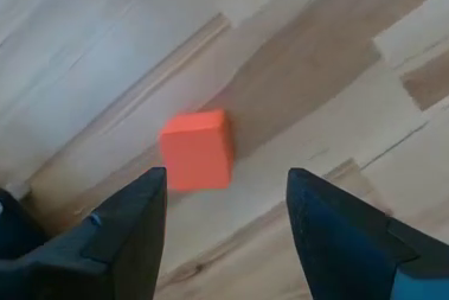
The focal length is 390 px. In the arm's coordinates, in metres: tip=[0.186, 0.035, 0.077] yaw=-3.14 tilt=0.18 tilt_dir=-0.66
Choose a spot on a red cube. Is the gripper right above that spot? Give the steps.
Red cube: pixel (196, 151)
Where the gripper would land: (244, 115)
Gap right in the picture ≈ -0.021 m
Gap up in the picture ≈ -0.011 m
Picture right, in the arm's axes = (cos(yaw), sin(yaw)) = (cos(-3.14), sin(-3.14)) = (-1.000, -0.002)
Picture up, in the arm's axes = (-sin(yaw), cos(yaw)) = (0.002, -1.000)
Move = gap right · picture right + gap up · picture up = -0.021 · (-1.000, -0.002) + (-0.011) · (0.002, -1.000) = (0.021, 0.011) m
Goal = tip + move = (0.186, 0.035) + (0.021, 0.011) = (0.207, 0.046) m
Distance to move = √(0.021² + 0.011²) = 0.024 m
Lined up (within 0.02 m)? 0.024 ≥ 0.02, so no
